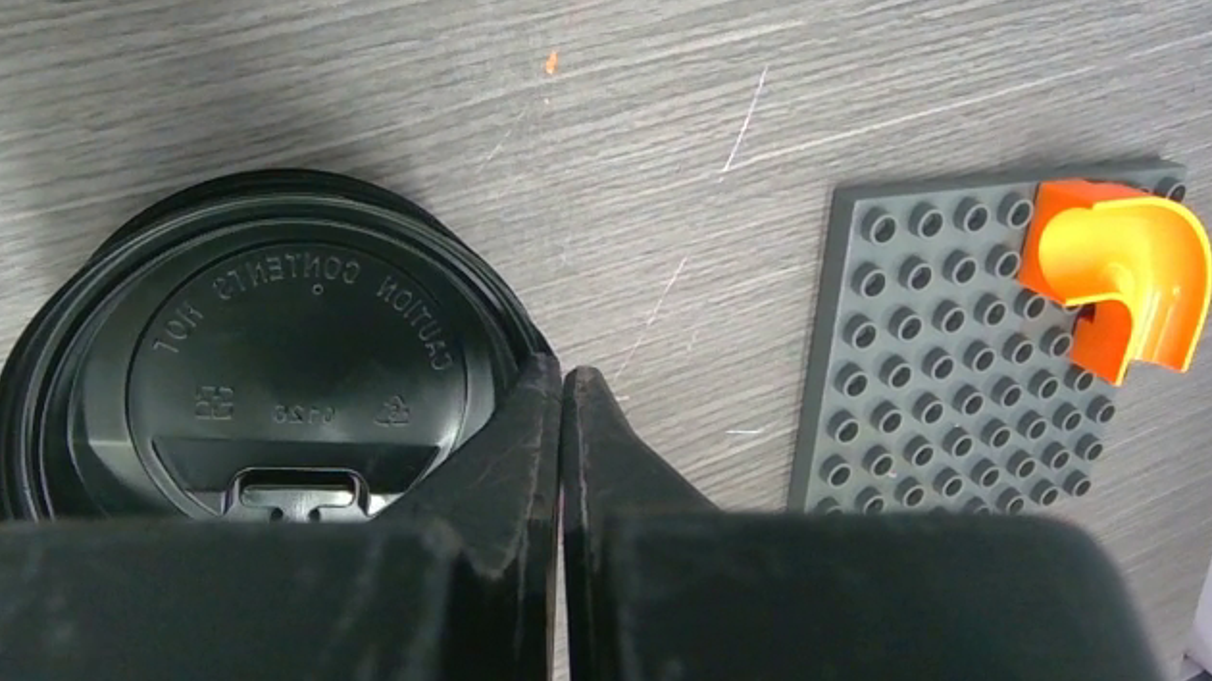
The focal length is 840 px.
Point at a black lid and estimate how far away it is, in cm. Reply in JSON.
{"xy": [262, 364], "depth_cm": 13.8}
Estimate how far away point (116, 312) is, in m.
0.131
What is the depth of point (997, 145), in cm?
24.2
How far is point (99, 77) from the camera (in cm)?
15.8
